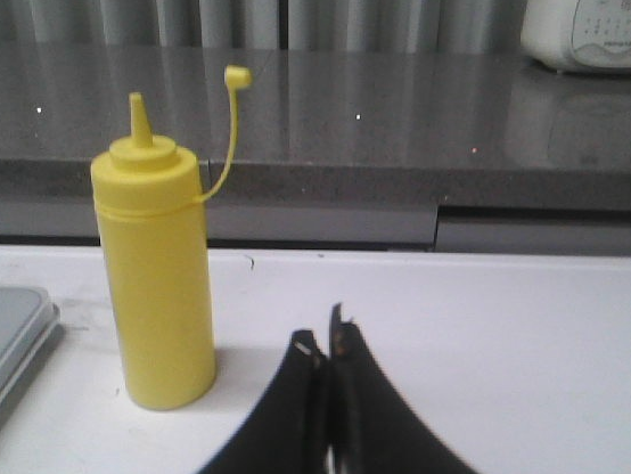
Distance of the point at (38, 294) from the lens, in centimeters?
It's roughly 43.2 cm from the lens.
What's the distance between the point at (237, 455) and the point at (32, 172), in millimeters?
My estimate is 539 mm.
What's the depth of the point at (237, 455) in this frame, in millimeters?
It's roughly 72 mm from the lens.
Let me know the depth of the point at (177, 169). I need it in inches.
About 12.9 in.
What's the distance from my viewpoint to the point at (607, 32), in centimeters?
84.5 cm, roughly.
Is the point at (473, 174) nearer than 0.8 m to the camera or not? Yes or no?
yes
